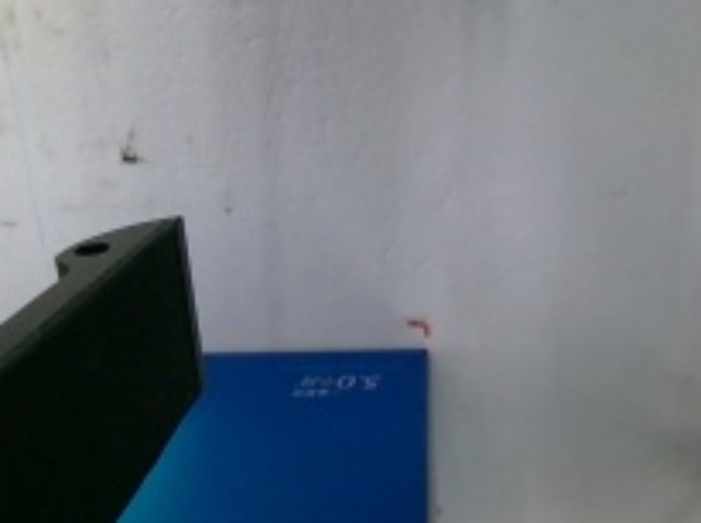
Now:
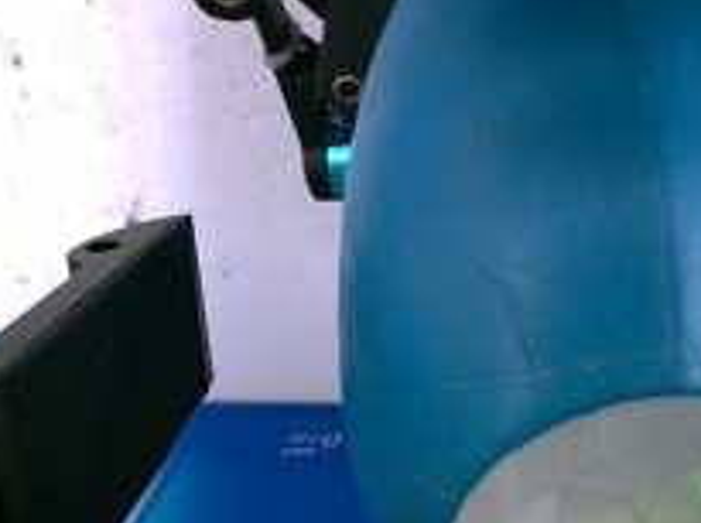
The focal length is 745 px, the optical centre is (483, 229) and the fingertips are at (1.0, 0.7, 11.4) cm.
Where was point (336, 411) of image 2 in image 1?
[349, 357]
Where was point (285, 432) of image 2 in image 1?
[295, 376]
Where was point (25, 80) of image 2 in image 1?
[11, 1]
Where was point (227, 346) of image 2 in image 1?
[226, 295]
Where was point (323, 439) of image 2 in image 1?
[336, 381]
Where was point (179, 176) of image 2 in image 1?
[177, 104]
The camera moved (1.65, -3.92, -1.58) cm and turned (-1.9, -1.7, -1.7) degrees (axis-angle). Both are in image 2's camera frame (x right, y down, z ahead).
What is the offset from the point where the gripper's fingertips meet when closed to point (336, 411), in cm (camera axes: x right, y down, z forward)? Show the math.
Same point in image 1: (349, 357)
Lens distortion: small
Without the rotation = (349, 357) rotated by (1.9, 1.7, 1.7) degrees = (369, 327)
Shift in y = 327 - 411 = -84 px
Pixels from centre = 327 - 229 = 98 px
Depth = (focal length * move down - pixels from centre * move ahead) / shift = (745 * (-3.92) - 98 * (-1.58)) / (-84) = (-2920.4 - (-154.84)) / (-84) = -2765.56 / (-84) = 32.9 cm
Right of the camera = (x - centre x) * depth / focal length = (336 - 483) * 32.9 / 745 = -6.5 cm
Down from the camera = (y - centre y) * depth / focal length = (411 - 229) * 32.9 / 745 = 8.0 cm
From the fingertips = (right, down, depth) - fingertips = (-6.5, 8.0, 32.9) - (1.0, 0.7, 11.4) = (-7.5, 7.3, 21.5) cm
Between the fingers? no
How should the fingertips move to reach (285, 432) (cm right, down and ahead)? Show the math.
Same point in image 1: (295, 376)
Lens distortion: small
Without the rotation = (295, 376) rotated by (1.9, 1.7, 1.7) degrees = (316, 344)
Shift in y = 344 - 432 = -88 px
Pixels from centre = 344 - 229 = 115 px
Depth = (focal length * move down - pixels from centre * move ahead) / shift = (745 * (-3.92) - 115 * (-1.58)) / (-88) = (-2920.4 - (-181.7)) / (-88) = -2738.7 / (-88) = 31.1 cm
Right of the camera = (x - centre x) * depth / focal length = (285 - 483) * 31.1 / 745 = -8.3 cm
Down from the camera = (y - centre y) * depth / focal length = (432 - 229) * 31.1 / 745 = 8.5 cm
From the fingertips = (right, down, depth) - fingertips = (-8.3, 8.5, 31.1) - (1.0, 0.7, 11.4) = (-9.3, 7.8, 19.7) cm
Between the fingers? no
